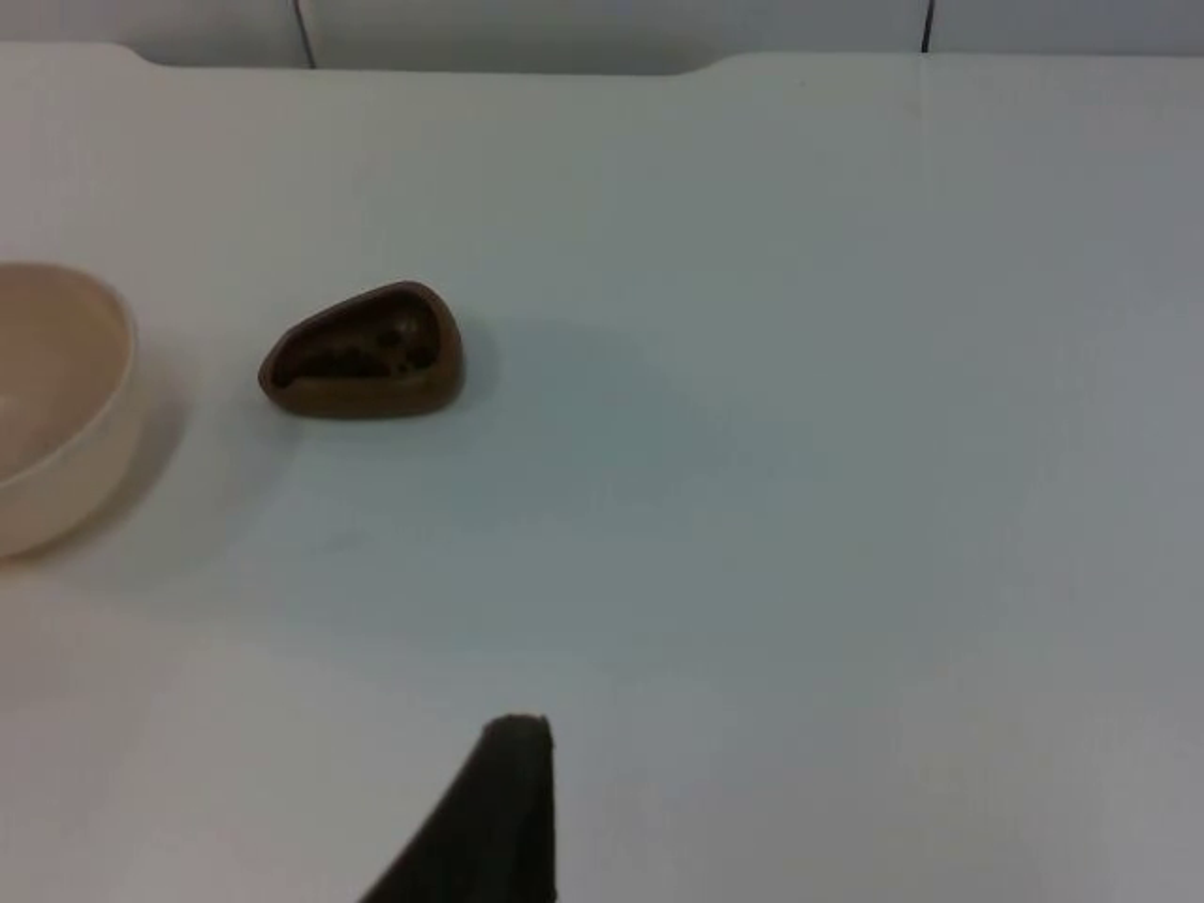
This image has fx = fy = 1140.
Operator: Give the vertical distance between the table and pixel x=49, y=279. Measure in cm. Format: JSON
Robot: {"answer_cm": 7.3}
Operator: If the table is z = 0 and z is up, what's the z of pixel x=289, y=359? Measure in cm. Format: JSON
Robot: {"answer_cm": 2.7}
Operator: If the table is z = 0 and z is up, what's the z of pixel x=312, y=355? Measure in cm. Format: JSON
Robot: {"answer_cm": 2.6}
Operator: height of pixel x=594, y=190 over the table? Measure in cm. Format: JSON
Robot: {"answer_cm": 0.0}
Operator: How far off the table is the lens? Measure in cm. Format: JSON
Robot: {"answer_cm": 38.5}
